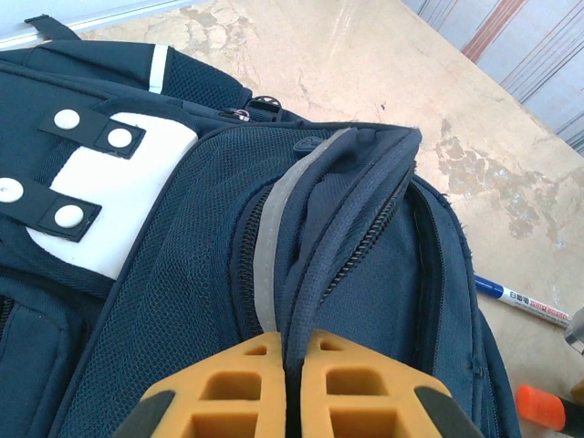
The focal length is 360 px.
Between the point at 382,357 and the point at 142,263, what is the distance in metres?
0.106

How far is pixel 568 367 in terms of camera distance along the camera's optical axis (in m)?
0.331

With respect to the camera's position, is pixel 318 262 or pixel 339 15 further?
pixel 339 15

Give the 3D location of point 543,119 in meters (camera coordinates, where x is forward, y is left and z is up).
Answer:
(0.555, -0.399, 0.156)

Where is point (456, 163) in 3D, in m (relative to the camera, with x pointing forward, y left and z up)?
(0.423, -0.199, 0.066)

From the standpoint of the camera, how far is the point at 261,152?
0.183 m

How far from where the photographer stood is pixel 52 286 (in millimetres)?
155

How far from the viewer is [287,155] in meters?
0.183

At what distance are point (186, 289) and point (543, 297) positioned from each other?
0.380 m

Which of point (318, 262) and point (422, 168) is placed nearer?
point (318, 262)

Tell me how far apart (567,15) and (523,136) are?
170 mm

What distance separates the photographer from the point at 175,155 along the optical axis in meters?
0.194

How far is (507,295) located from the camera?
33.6 cm

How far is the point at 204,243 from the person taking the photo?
139 mm

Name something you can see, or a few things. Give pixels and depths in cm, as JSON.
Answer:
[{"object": "white marker", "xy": [525, 301], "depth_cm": 34.1}]

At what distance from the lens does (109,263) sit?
15.5 cm

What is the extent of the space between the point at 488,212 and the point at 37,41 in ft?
1.652

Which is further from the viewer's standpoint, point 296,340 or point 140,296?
point 140,296
